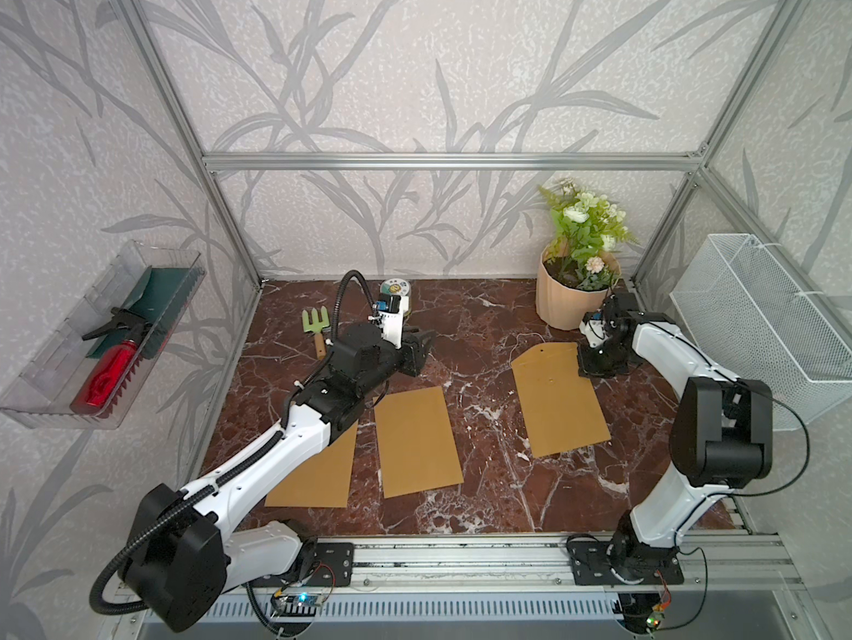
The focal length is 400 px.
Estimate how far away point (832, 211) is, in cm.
68.5
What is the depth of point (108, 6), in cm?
70.6
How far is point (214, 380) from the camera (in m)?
1.055
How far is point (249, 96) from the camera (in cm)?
86.6
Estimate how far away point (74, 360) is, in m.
0.641
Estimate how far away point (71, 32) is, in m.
0.634
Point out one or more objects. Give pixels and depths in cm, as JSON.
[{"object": "green dustpan scoop", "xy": [163, 285], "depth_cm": 77.0}, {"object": "aluminium front rail", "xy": [717, 567], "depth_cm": 75.4}, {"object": "green artificial plant", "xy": [589, 230], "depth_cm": 92.8}, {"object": "aluminium frame back bar", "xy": [692, 161], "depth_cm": 95.3}]
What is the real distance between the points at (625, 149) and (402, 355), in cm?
75.1
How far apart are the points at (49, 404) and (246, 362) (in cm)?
45.5
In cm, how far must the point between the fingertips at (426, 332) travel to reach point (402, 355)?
10.2
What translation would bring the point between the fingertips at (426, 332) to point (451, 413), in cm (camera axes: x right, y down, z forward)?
5.6, 19.9, 16.9
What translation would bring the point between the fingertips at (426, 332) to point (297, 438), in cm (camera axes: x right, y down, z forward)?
-16.4, 12.4, -25.9
